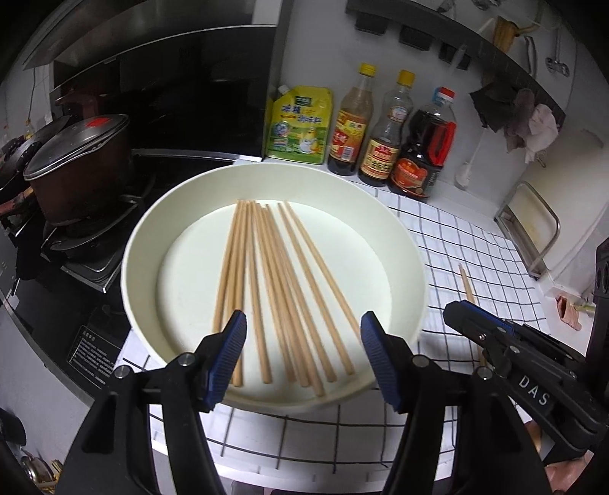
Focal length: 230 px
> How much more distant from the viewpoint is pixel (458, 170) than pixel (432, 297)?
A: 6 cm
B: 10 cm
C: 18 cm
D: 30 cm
C
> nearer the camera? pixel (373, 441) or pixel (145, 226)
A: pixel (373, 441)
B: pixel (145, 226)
A
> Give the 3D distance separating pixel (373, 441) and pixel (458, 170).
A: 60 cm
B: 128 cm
A
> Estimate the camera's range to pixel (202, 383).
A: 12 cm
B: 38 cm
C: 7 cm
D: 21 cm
C
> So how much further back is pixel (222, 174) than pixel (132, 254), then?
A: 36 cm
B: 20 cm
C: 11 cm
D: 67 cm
C
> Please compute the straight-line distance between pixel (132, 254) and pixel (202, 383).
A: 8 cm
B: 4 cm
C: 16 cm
C
